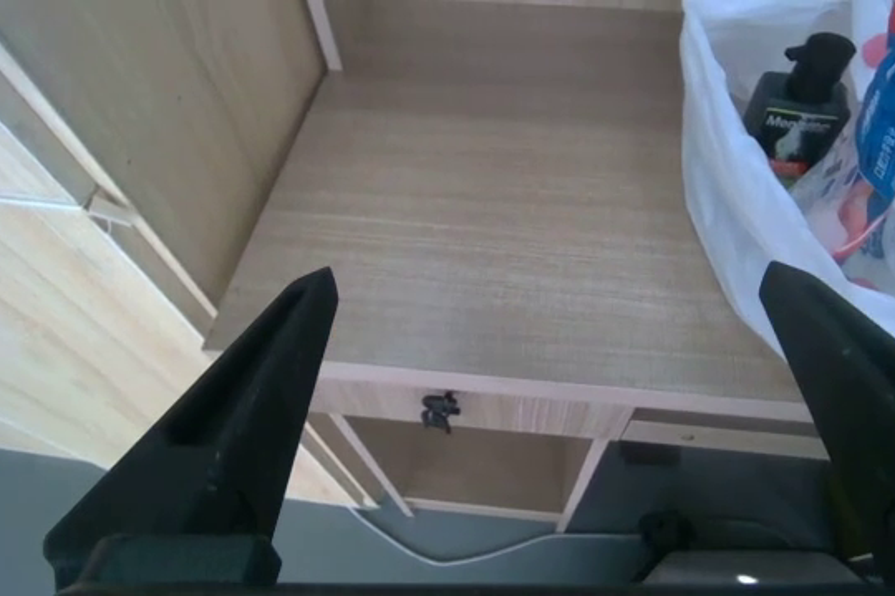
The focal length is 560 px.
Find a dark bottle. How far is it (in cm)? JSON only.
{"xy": [803, 106], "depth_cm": 37.2}
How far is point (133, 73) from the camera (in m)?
0.32
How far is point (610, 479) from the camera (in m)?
1.03
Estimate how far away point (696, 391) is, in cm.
36.2
